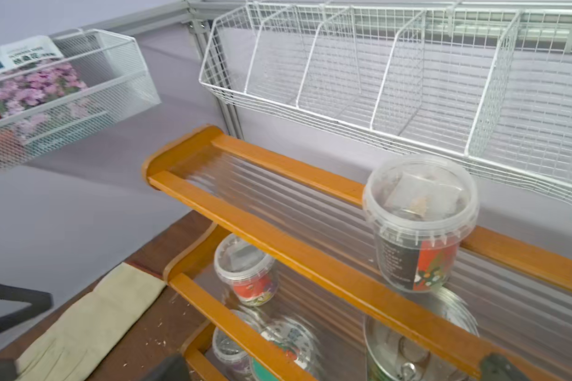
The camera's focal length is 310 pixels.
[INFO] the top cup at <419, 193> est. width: 6 cm.
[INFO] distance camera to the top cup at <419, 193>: 19 cm.
